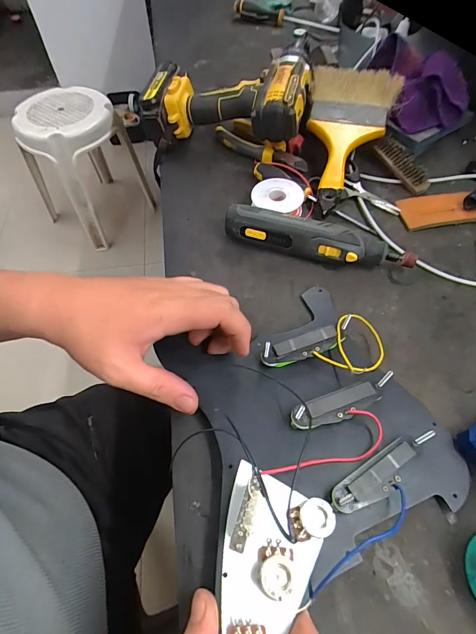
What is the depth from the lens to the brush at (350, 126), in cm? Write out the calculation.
Edges: (340, 68), (340, 190)
Real span across the line of sight: about 15.7 cm
Span in pixels = 190 - 68 = 122 px
Focal length: about 350 px
Depth = focal length * real span / span in pixels = 350 * 15.7 / 122 = 45.0 cm
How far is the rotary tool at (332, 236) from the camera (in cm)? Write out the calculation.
Edges: (224, 220), (416, 261)
Real span across the line of sight: about 21.1 cm
Span in pixels = sqrt((416 - 224)^2 + (261 - 220)^2) = 196 px
Depth = focal length * real span / span in pixels = 350 * 21.1 / 196 = 37.7 cm
